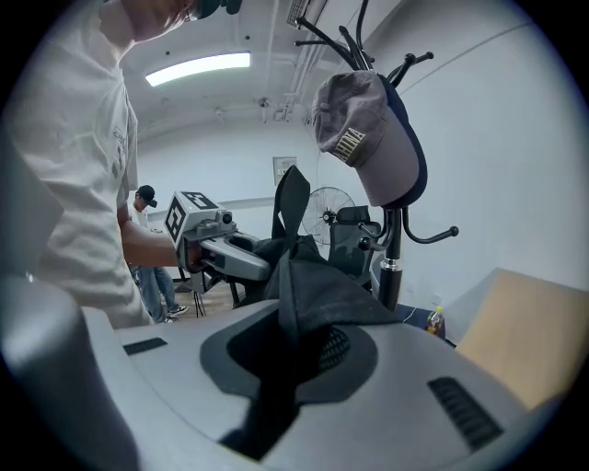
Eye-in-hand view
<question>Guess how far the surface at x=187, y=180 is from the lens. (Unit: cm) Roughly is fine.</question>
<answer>211 centimeters</answer>
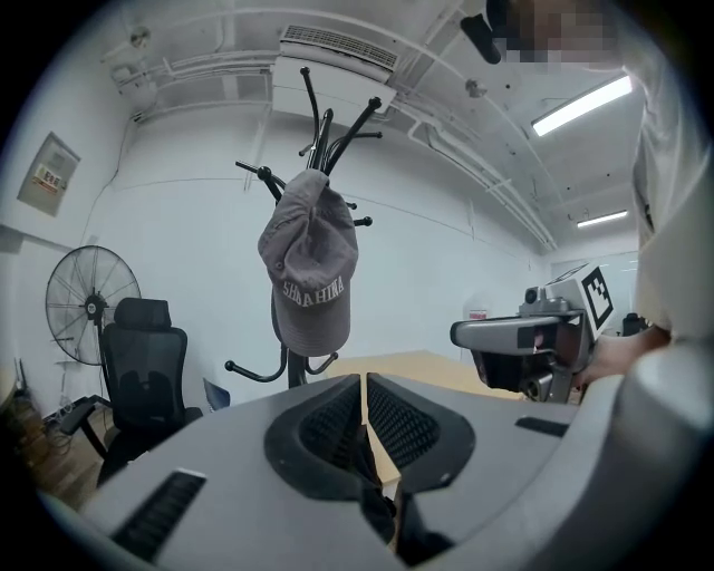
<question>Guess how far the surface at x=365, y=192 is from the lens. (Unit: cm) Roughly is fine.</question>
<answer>147 centimeters</answer>
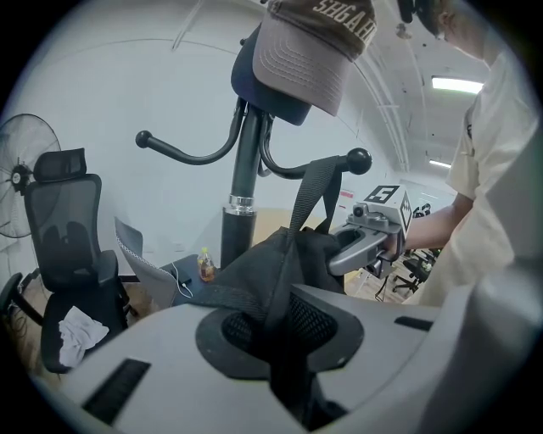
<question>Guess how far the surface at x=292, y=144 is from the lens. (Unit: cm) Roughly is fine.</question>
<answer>125 centimeters</answer>
